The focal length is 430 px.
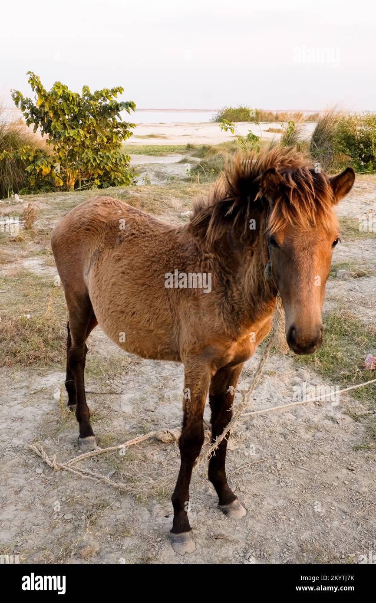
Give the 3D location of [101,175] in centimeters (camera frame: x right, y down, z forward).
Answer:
(-247, -360, 1233)

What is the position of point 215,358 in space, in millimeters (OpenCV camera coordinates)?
(166, 352, 2646)

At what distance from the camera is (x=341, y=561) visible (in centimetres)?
275

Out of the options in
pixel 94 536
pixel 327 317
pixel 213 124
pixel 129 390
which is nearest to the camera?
pixel 94 536

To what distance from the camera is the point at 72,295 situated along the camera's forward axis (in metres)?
3.66

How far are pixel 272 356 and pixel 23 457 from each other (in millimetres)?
2910

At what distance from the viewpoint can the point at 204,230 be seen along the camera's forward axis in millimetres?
2826

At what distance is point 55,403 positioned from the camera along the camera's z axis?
171 inches

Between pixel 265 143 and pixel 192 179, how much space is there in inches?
435

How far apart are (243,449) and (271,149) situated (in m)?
2.49

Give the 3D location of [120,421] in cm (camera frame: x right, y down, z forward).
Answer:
(-64, 114, 412)

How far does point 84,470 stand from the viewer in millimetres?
3447

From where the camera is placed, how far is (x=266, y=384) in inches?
184

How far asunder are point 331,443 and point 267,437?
555 mm

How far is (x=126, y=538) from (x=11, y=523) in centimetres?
80

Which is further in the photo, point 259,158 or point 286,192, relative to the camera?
point 259,158

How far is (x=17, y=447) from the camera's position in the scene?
3695mm

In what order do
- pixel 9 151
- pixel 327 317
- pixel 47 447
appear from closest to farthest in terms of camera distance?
pixel 47 447 → pixel 327 317 → pixel 9 151

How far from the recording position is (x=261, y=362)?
9.39 feet

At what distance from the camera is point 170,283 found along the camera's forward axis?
2.88 m

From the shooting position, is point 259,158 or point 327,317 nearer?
point 259,158

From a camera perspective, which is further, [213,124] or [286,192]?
[213,124]

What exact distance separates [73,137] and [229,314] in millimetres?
10196
